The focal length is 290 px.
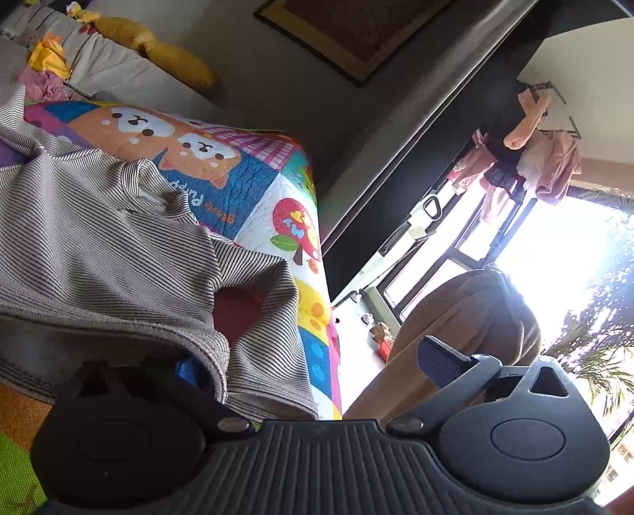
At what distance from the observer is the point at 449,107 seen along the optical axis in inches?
38.82

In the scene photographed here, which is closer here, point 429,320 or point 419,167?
point 429,320

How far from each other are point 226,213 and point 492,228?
2.735 m

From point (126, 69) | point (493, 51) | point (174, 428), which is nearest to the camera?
point (174, 428)

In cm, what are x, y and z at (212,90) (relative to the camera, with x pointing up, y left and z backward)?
(74.4, 45.3, -102.2)

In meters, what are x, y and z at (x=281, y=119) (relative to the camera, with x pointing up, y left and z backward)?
(0.677, 0.180, -1.223)

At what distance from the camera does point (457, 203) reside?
312.5 cm

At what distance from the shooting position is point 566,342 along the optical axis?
115.2 cm

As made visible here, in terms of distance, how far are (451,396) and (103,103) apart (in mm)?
708

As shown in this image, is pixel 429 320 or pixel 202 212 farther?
pixel 429 320

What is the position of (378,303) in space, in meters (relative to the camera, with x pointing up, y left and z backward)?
(-0.410, -0.657, -3.331)

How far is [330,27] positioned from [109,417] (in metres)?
1.622

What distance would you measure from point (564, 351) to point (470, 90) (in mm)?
1381

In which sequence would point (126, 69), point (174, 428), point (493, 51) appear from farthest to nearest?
1. point (126, 69)
2. point (493, 51)
3. point (174, 428)

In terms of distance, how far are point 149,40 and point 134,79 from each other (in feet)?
0.677

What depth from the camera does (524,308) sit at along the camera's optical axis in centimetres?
74.3

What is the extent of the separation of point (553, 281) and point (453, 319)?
1487 millimetres

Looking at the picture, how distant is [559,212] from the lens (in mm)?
1881

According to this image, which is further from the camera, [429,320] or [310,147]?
[310,147]

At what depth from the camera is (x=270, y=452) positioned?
5.0cm

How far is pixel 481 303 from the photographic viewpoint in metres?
0.843

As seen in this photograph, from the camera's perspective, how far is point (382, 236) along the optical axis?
118.6cm

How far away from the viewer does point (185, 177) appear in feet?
1.413
